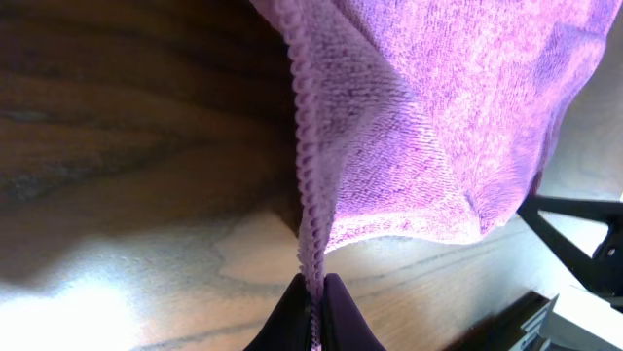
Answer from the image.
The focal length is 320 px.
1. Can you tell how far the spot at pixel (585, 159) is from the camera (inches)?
Somewhere near 14.2in.
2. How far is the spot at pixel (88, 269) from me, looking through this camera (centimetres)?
It's roughly 8.6cm from the lens.
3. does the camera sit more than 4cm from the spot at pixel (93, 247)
yes
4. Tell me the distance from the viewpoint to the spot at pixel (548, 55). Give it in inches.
Around 7.8in.
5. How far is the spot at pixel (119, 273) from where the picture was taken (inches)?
The depth is 3.6in.
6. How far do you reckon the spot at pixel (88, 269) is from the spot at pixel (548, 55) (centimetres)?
Somewhere around 25.8cm.
